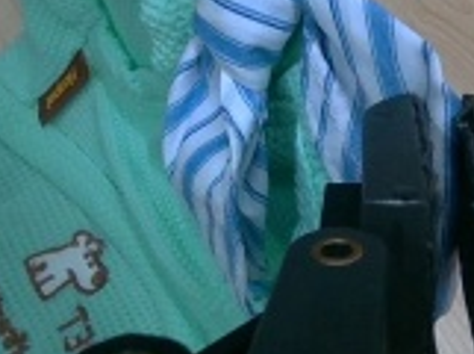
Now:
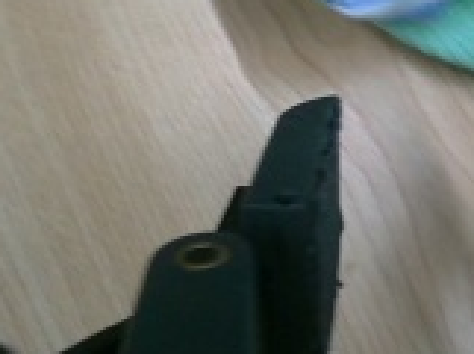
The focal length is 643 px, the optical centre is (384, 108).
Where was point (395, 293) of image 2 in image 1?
out of view
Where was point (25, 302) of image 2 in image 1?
out of view
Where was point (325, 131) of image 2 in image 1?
on the gripper
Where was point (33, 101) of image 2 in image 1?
out of view
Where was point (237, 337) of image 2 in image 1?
on the gripper
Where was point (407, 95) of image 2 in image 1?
out of view
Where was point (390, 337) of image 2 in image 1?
out of view
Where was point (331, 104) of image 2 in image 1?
on the gripper
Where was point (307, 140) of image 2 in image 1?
on the gripper
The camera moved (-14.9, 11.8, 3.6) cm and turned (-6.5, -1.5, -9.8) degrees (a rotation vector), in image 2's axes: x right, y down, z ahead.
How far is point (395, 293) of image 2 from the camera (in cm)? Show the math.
In image 1: out of view, so can't triangulate
Depth ≈ 12.9 cm
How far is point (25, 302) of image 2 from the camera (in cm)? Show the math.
In image 1: out of view, so can't triangulate
Depth ≈ 11.6 cm
